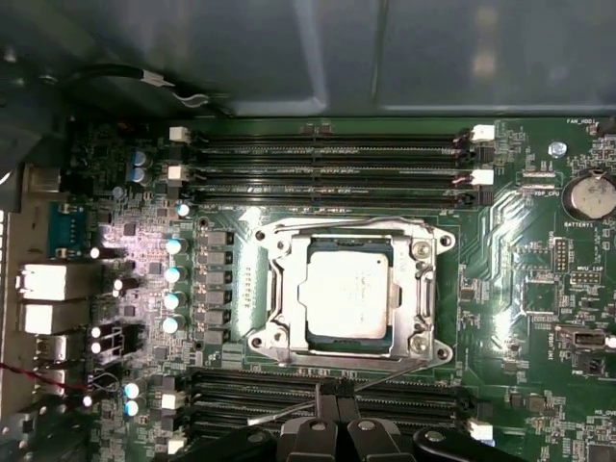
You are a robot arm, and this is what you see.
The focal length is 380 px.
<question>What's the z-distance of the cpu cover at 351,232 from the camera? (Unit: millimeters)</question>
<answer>194 mm.</answer>
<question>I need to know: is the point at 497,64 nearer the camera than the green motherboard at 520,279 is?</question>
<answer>yes</answer>
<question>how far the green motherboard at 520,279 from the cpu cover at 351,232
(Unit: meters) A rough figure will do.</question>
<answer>About 0.09 m.</answer>
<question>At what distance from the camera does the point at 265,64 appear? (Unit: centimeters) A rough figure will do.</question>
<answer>Somewhere near 16 cm.</answer>
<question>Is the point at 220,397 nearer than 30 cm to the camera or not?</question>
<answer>yes</answer>
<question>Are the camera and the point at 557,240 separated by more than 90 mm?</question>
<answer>yes</answer>
